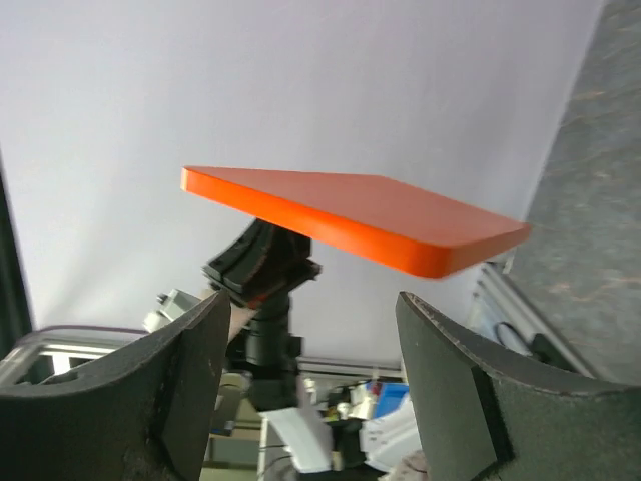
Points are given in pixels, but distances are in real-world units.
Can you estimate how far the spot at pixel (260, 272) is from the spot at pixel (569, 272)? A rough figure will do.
Taking depth into account, the spot at pixel (569, 272) and the spot at pixel (260, 272) are 466 millimeters apart.
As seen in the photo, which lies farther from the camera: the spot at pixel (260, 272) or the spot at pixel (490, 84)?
Between the spot at pixel (490, 84) and the spot at pixel (260, 272), the one that lies farther from the camera is the spot at pixel (490, 84).
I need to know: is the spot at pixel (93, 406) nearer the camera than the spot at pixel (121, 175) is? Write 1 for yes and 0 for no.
1
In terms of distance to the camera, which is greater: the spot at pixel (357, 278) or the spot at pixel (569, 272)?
In this photo, of the spot at pixel (357, 278) and the spot at pixel (569, 272), the more distant one is the spot at pixel (357, 278).
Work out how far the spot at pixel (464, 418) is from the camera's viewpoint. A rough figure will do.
Looking through the camera, the spot at pixel (464, 418) is about 82 millimeters away.
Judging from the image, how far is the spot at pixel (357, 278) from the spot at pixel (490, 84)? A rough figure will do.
The real-world distance between the spot at pixel (357, 278) and the spot at pixel (490, 84) is approximately 428 millimeters.
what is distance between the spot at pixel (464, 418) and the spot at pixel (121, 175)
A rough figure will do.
Measured in 3D, the distance from the spot at pixel (464, 418) to the spot at pixel (121, 175) is 737 millimeters.
